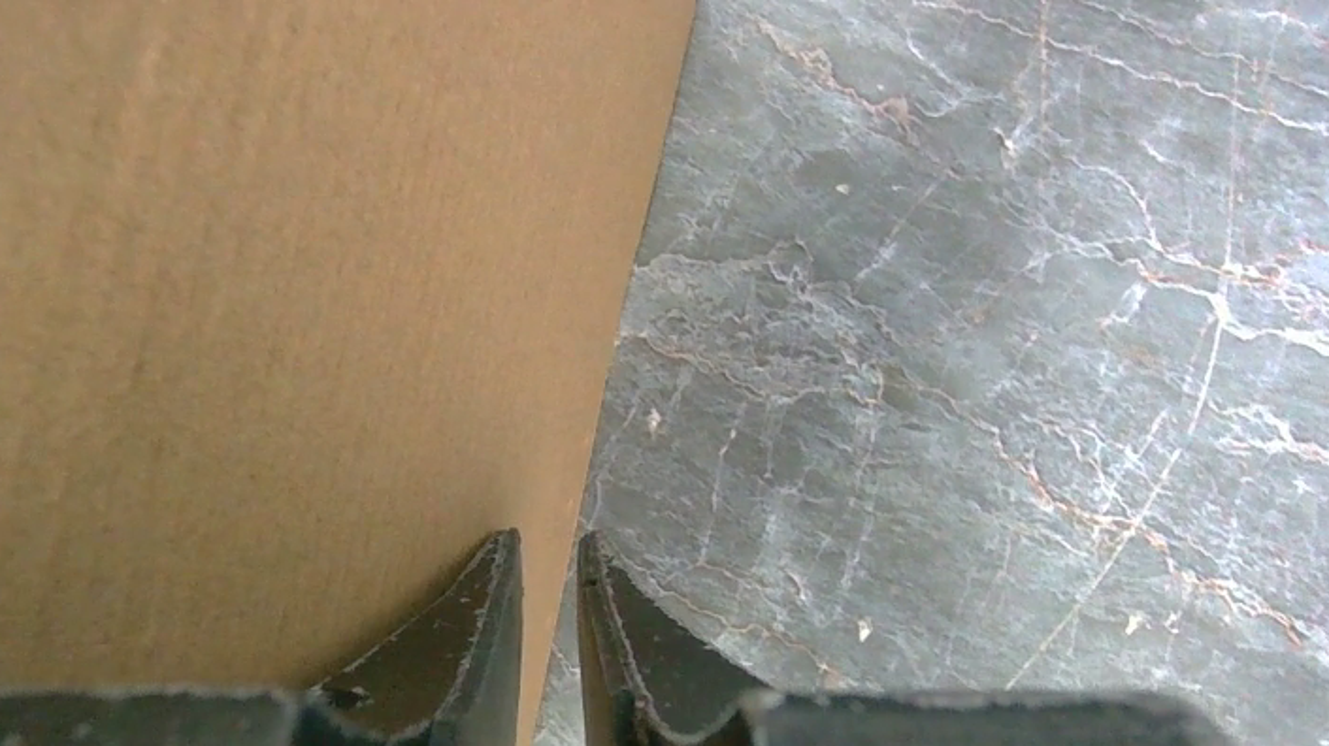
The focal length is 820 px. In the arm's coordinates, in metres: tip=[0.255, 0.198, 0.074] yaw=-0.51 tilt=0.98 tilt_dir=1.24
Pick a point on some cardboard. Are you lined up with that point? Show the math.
Cardboard: at (196, 264)
Where the gripper would land if lowered vertically: (616, 535)
Gap right in the picture ≈ -0.005 m
Gap up in the picture ≈ 0.027 m
Picture right, in the arm's axes = (cos(yaw), sin(yaw)) = (cos(-0.51), sin(-0.51)) = (0.873, -0.488)
Picture up, in the arm's axes = (-sin(yaw), cos(yaw)) = (0.488, 0.873)
Move = gap right × picture right + gap up × picture up = -0.005 × (0.873, -0.488) + 0.027 × (0.488, 0.873) = (0.009, 0.026) m
Goal = tip + move = (0.255, 0.198) + (0.009, 0.026) = (0.264, 0.224) m
Distance to move = √(0.009² + 0.026²) = 0.028 m
Lined up (within 0.02 m)? 0.028 ≥ 0.02, so no
